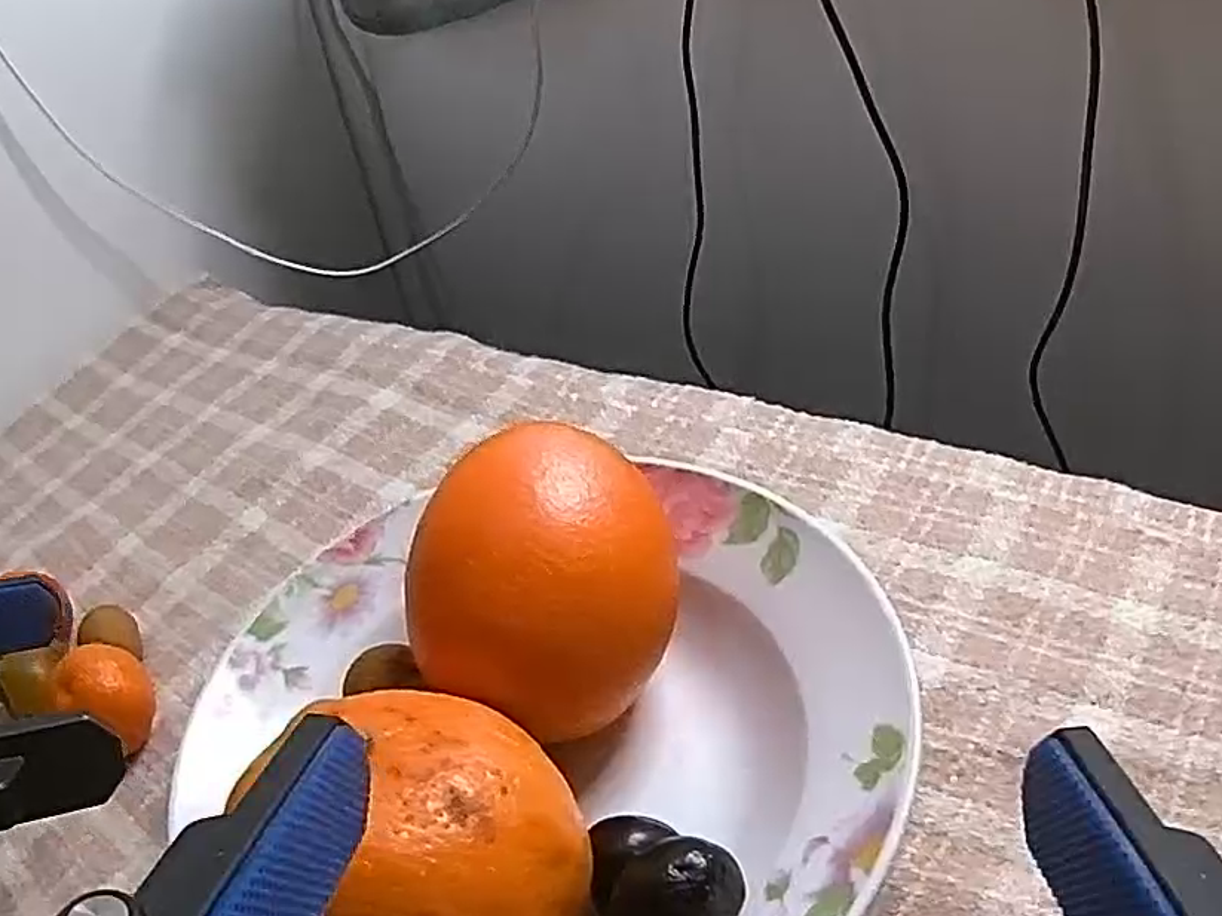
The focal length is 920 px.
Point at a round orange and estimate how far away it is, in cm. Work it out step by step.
Pixel: (538, 582)
Edge pixels: (422, 515), (669, 640)
Size in the image = sqrt((669 - 422)^2 + (640 - 515)^2) = 277 px
Actual size: about 6.3 cm
Distance from the camera = focal length * actual size / size in the image = 920 * 6.3 / 277 = 20.9 cm
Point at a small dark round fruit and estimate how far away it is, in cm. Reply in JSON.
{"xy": [679, 897], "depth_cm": 15.6}
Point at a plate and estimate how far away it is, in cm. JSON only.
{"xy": [769, 737], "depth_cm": 20.7}
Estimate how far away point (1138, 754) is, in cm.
19.9
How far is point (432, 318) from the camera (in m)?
0.67
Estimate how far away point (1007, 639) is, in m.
0.23
